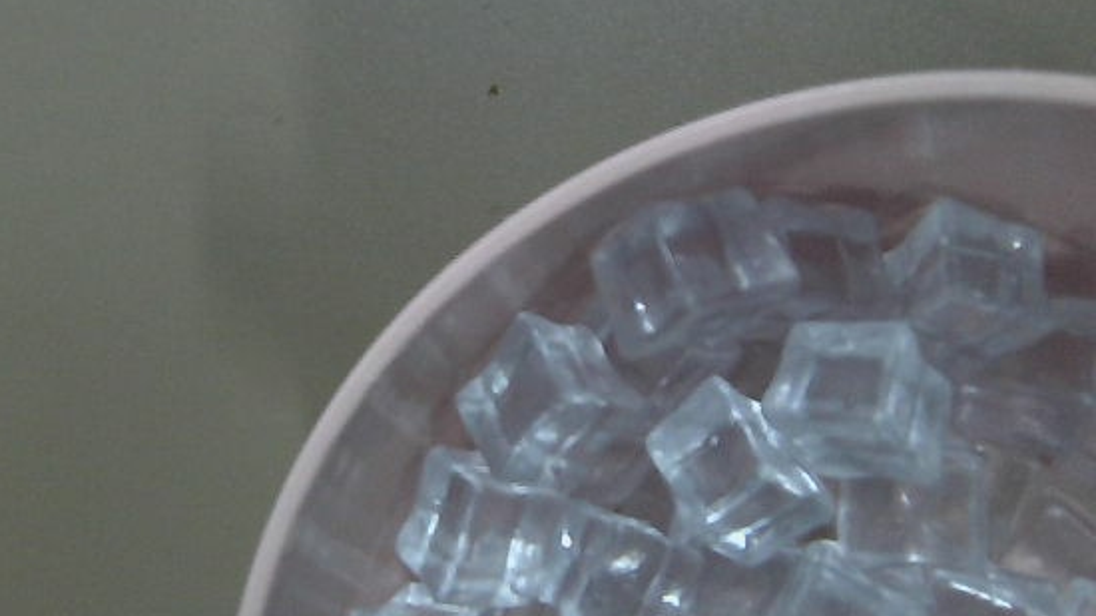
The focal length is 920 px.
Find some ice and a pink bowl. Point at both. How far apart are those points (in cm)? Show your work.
Ice: at (853, 395), depth ≈ 16.1 cm
Pink bowl: at (1001, 140), depth ≈ 12.8 cm
Difference across the image ≈ 4.0 cm
Depth difference = 16.1 - 12.8 = 3.3 cm
Distance = √(difference across the image² + depth difference²) = √(4.0² + 3.3²) = 5.2 cm
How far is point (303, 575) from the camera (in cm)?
14.1
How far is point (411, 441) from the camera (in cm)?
16.1
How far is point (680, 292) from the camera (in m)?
0.157
